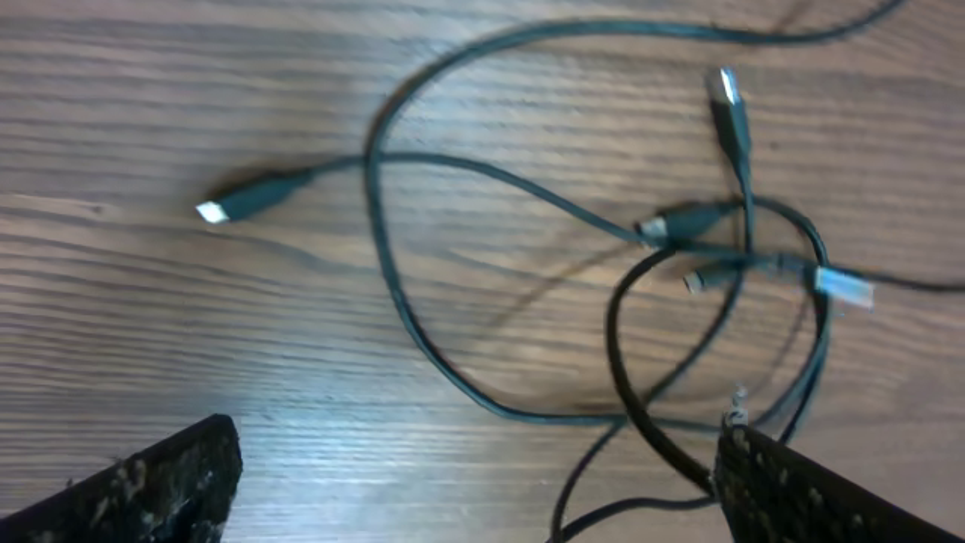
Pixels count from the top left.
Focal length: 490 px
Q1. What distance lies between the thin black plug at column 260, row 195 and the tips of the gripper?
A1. Estimated at 13 centimetres.

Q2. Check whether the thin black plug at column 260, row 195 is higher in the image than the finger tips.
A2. Yes.

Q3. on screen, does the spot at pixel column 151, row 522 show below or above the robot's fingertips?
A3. In the picture, the spot at pixel column 151, row 522 is below the robot's fingertips.

